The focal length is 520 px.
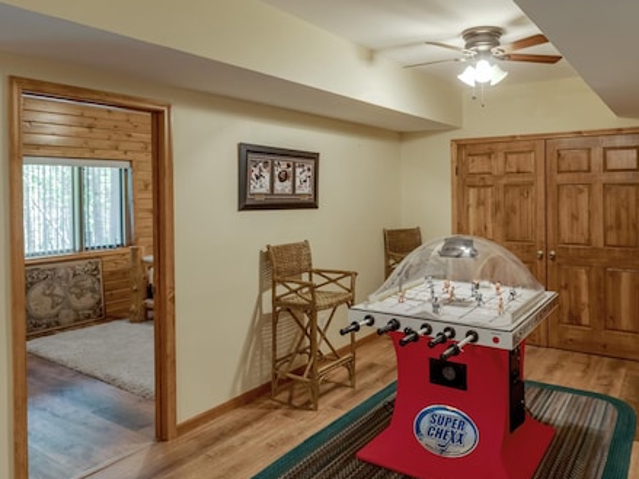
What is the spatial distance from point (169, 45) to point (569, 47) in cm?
188

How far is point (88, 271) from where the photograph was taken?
6.52 m

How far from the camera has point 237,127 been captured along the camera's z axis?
3.79 m

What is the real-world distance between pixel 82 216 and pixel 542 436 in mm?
5795

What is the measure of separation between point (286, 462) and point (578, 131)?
3.80 m

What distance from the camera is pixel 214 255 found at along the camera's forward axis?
11.9 feet

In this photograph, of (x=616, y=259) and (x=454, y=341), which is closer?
(x=454, y=341)

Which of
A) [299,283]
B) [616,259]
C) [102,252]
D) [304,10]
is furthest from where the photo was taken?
[102,252]

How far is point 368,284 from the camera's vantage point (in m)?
5.27

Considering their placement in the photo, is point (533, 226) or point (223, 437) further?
point (533, 226)

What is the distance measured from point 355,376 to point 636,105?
307 cm

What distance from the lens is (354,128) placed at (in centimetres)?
500

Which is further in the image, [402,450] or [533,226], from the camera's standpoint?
[533,226]

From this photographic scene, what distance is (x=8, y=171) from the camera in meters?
2.59

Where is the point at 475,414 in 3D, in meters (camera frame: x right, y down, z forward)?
(0.81, 0.91, 2.65)

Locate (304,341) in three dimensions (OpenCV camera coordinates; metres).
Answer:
(-0.12, 0.85, 4.39)

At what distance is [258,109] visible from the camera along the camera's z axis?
12.9ft

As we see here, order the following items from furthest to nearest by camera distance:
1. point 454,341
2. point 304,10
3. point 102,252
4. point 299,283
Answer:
point 102,252 → point 299,283 → point 304,10 → point 454,341

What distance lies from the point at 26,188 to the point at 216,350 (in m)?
3.96

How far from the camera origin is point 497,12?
3.01 m

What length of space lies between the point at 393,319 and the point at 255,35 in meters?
1.73

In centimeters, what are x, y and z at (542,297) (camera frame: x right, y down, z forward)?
(136, 35, 309)

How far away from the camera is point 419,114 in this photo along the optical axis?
4583 mm
